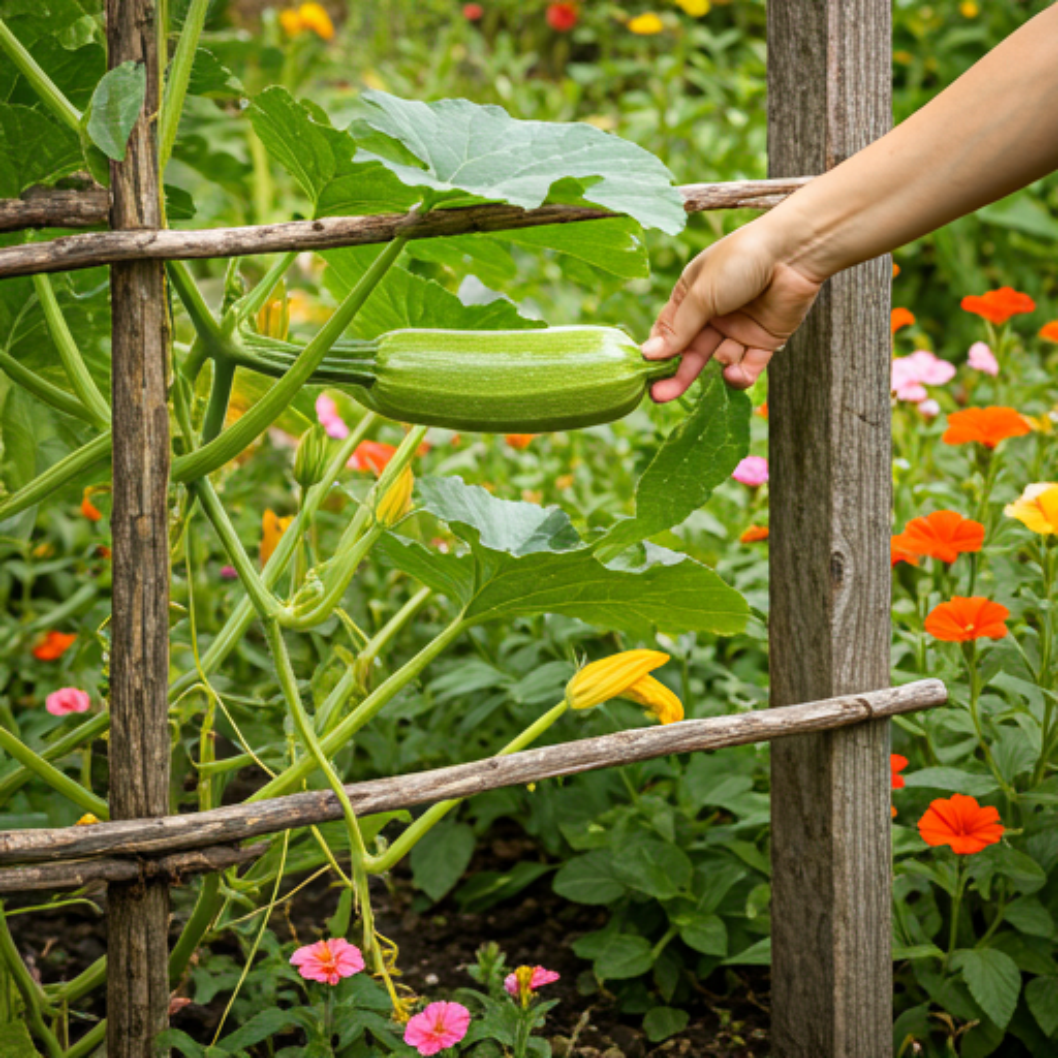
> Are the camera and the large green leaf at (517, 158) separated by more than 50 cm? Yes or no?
Yes
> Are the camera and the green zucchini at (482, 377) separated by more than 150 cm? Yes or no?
No
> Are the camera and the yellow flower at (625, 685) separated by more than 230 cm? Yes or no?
No
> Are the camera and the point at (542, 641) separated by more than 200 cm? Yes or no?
No
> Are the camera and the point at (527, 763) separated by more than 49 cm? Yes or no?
Yes
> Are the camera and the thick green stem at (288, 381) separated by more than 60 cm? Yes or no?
Yes
